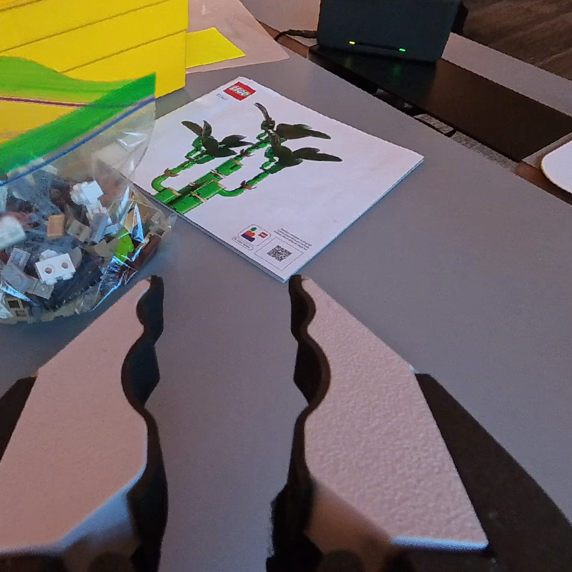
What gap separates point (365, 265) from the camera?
29.3 cm

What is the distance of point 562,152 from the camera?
1.289 ft

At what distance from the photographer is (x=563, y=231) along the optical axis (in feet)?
1.091

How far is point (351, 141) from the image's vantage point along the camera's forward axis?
1.272 feet

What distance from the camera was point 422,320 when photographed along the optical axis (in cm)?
26.8

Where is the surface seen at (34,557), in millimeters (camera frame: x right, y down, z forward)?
(-34, 37, 55)

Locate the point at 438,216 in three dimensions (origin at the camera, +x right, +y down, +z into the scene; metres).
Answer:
(0.103, -0.046, 0.332)

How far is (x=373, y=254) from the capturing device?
301 millimetres

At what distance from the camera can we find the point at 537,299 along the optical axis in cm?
28.7

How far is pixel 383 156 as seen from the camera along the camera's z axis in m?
0.375

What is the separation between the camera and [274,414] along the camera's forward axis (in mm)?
219

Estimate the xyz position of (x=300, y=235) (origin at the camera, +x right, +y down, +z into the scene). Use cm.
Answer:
(0.8, -3.3, 30.7)
